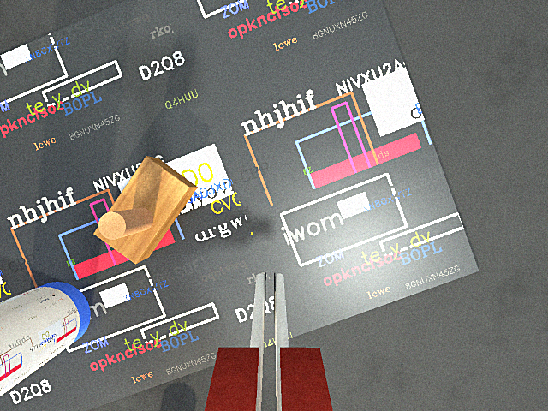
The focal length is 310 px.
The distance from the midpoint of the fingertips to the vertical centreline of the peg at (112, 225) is 11.4 centimetres.
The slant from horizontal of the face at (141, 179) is 0 degrees.
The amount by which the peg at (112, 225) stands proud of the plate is 4.4 centimetres.
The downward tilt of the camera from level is 86 degrees.
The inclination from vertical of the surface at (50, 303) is 0 degrees.
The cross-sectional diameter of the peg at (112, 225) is 1.9 centimetres.
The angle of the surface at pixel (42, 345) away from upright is 0 degrees.
